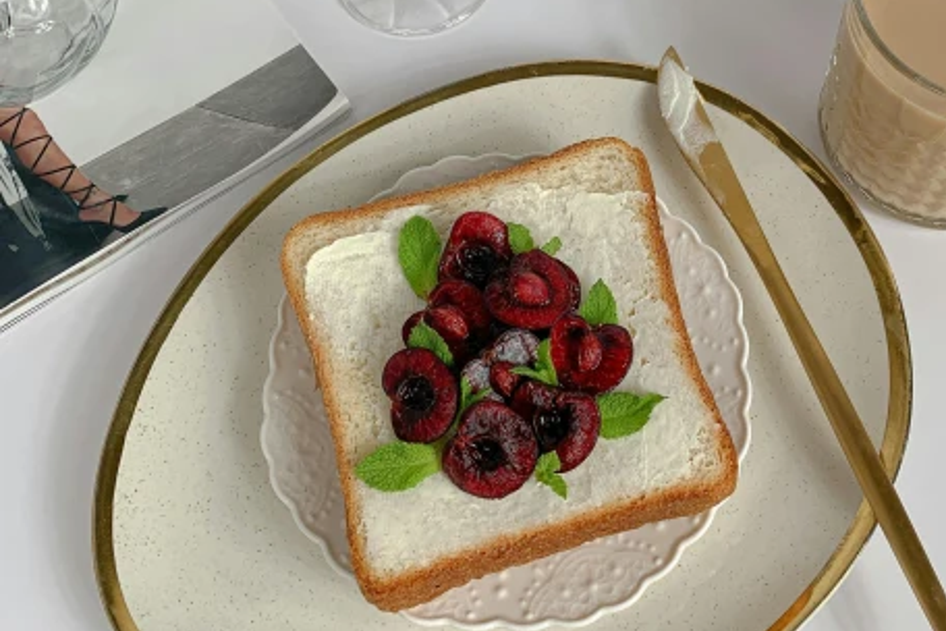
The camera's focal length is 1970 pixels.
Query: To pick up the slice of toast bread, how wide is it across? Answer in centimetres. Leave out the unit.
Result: 14.1
